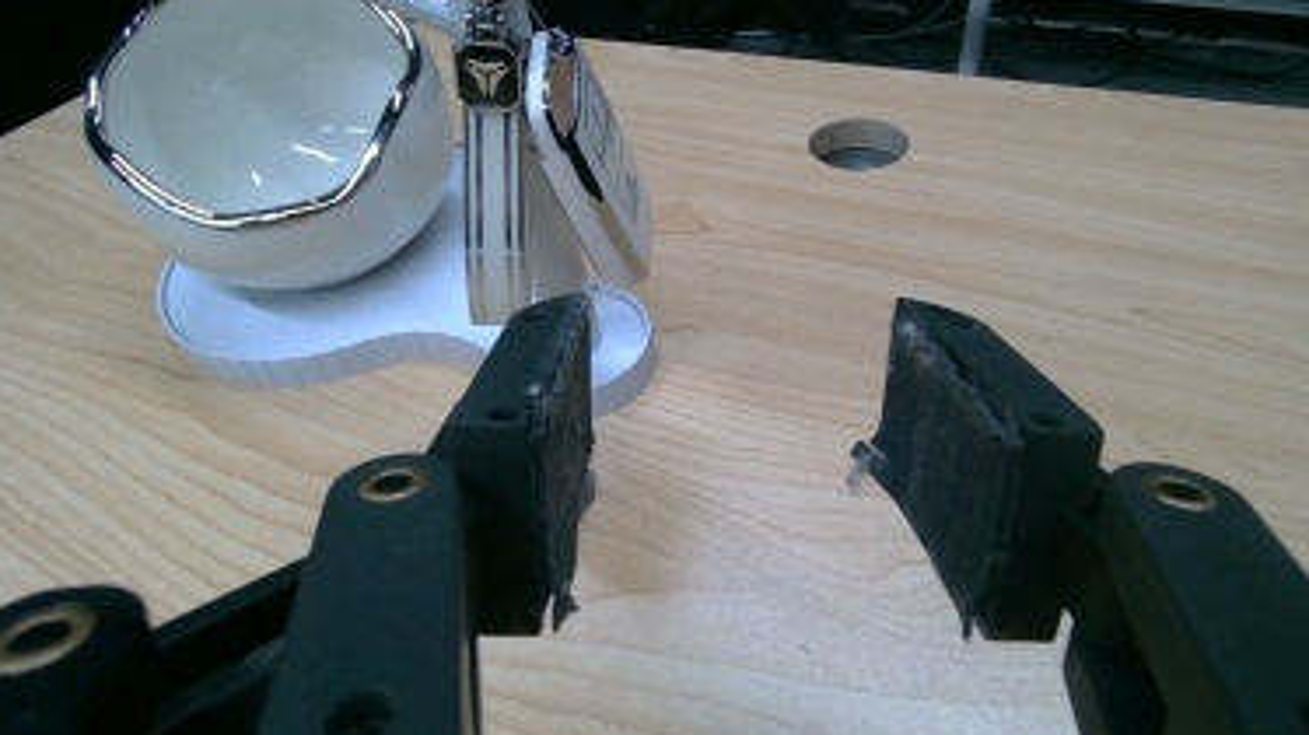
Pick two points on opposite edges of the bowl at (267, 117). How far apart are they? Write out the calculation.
Real size ≈ 13.6 cm
Edges: (98, 67), (438, 197)
Size in the image = √((438 − 98)² + (197 − 67)²) = 364 px
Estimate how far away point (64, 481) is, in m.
0.28
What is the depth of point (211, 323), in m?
0.32
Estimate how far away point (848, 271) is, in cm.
31.6
